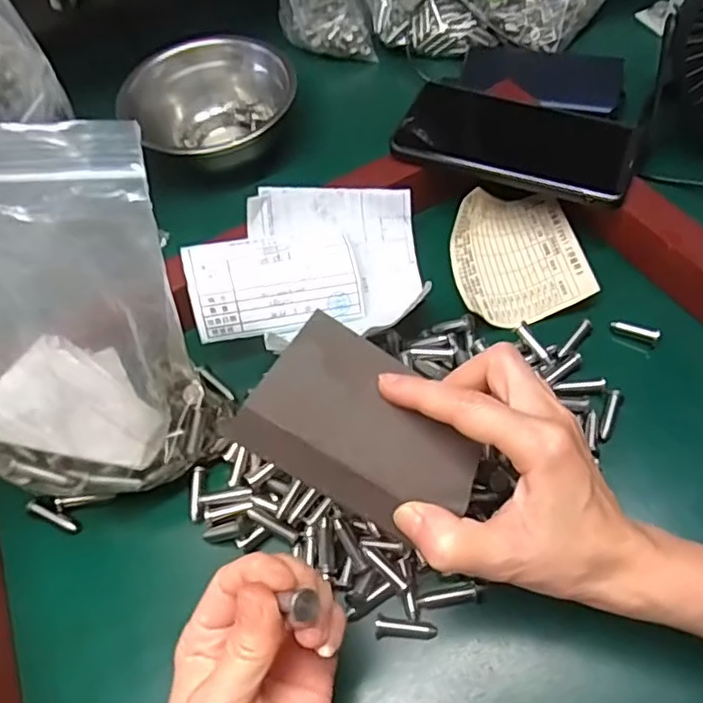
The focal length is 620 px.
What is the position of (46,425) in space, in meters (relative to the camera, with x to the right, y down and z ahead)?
(-0.141, 0.036, 0.311)

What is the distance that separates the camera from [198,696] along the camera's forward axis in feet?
0.722

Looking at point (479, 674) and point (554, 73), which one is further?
point (554, 73)

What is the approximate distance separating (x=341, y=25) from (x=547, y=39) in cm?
17.3

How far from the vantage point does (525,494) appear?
0.785ft

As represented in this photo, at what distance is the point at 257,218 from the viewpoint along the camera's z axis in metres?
0.408

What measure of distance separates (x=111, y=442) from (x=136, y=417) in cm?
1.7

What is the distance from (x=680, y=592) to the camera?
9.12 inches

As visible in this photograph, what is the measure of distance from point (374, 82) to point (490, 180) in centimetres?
20.5

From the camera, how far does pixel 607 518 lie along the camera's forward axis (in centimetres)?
24.0

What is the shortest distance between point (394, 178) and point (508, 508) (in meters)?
0.273

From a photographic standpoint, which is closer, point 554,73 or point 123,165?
point 123,165

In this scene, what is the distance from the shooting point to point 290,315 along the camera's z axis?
394 mm

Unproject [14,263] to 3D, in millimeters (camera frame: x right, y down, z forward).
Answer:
(-122, -31, 252)

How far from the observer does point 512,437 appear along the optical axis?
241 millimetres

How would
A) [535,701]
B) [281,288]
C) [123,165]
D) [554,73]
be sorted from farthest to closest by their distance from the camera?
[554,73]
[281,288]
[535,701]
[123,165]

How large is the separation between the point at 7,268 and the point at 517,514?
0.705 ft

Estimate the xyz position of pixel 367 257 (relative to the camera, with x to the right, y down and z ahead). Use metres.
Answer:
(0.013, -0.062, 0.427)

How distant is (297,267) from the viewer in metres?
0.395

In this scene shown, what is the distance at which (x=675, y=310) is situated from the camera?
388 mm

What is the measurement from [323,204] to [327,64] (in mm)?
228

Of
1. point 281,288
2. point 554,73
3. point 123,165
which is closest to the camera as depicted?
point 123,165
